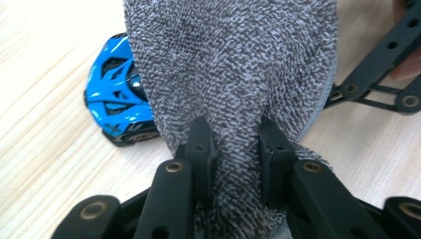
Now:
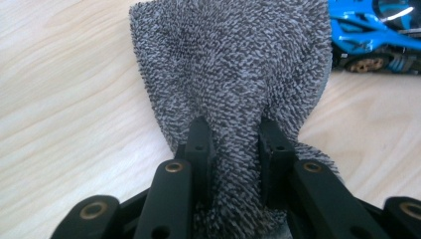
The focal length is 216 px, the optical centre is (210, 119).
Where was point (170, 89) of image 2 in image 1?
moved
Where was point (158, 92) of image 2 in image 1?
moved
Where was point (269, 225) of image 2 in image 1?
moved
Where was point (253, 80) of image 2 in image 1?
moved
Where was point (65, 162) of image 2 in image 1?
out of view
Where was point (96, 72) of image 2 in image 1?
out of view
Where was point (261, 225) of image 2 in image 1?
moved
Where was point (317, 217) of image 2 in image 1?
on the gripper
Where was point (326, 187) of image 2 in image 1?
on the gripper
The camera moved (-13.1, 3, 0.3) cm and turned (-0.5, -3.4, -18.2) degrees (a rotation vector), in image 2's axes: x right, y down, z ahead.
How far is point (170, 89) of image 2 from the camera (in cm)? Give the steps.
Same point in image 1: it moved, so can't triangulate
Depth: about 10.3 cm
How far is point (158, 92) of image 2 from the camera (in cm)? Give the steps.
Same point in image 1: it moved, so can't triangulate
Depth: about 10.4 cm
